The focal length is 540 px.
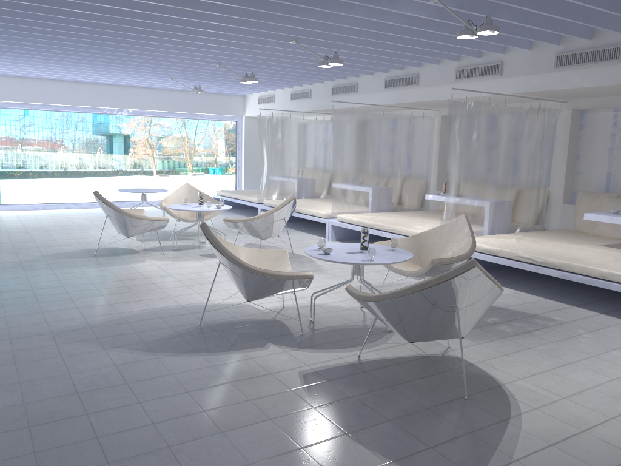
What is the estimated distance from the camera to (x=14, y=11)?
16.8 ft

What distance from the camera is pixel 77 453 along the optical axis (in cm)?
227

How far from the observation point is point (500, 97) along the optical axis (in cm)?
673

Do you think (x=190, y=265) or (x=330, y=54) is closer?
(x=190, y=265)

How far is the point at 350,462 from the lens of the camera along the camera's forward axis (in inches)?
88.8

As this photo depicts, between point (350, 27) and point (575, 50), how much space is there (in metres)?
2.33

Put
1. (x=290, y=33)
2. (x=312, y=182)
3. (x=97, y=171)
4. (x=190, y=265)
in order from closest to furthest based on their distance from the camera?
(x=290, y=33), (x=190, y=265), (x=312, y=182), (x=97, y=171)

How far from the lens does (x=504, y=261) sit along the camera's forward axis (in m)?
5.20

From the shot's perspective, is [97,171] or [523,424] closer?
[523,424]

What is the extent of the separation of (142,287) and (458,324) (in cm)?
310

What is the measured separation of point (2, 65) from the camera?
8.38 meters

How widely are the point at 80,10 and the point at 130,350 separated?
318 cm

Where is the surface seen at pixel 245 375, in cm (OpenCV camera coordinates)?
(-38, 82, 309)

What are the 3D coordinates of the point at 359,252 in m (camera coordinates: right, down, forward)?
(0.38, 0.15, 4.08)

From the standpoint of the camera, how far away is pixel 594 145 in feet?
21.8

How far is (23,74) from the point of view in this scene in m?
9.75

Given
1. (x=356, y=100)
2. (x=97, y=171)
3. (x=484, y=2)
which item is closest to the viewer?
(x=484, y=2)

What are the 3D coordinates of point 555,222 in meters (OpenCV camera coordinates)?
(3.15, -0.14, 6.93)

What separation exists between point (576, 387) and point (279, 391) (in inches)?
66.5

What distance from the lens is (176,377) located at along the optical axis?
9.96 ft

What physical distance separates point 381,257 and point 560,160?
410 centimetres

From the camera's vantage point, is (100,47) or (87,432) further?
(100,47)

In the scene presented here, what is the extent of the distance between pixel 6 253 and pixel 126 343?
363 centimetres
